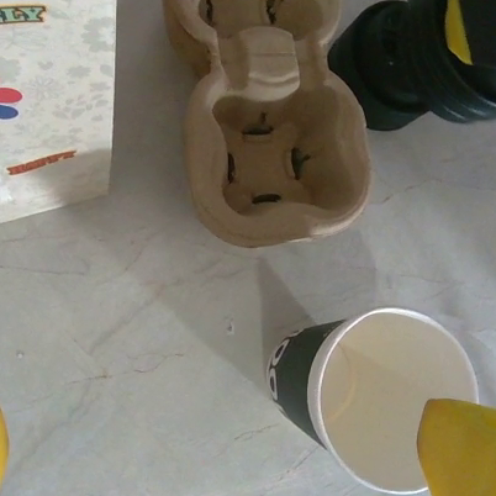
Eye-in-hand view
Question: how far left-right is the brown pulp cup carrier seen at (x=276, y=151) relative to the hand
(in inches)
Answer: 1.8 inches to the right or so.

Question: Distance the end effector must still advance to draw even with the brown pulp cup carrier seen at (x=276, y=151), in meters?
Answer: Looks like 0.251 meters.

